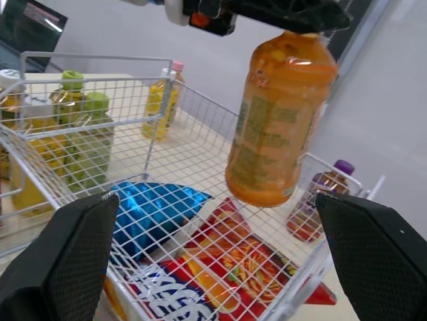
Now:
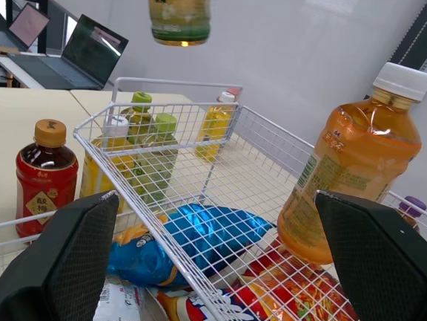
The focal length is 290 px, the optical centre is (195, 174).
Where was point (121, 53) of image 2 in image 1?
[61, 32]
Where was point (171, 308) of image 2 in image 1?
[110, 288]
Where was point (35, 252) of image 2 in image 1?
on the gripper
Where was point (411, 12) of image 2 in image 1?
out of view
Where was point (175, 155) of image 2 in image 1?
[112, 132]
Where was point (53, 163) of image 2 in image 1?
out of view
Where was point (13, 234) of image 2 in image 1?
out of view
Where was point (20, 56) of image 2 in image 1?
out of view
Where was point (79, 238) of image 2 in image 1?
on the gripper
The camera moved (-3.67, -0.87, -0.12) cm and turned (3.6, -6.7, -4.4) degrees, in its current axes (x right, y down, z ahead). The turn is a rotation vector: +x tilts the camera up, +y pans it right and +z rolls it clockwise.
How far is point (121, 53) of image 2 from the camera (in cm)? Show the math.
In image 1: (61, 32)
Lens distortion: small
Corrected for the turn = (61, 32) rotated by (-3.6, 6.7, 4.4) degrees = (113, 52)
Parallax in x = 113 - 121 = -8 px, too small to triangulate
Depth ~ 113.7 cm
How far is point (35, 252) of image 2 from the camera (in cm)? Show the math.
In image 1: it moves with the camera, so can't triangulate
Depth ~ 6.2 cm
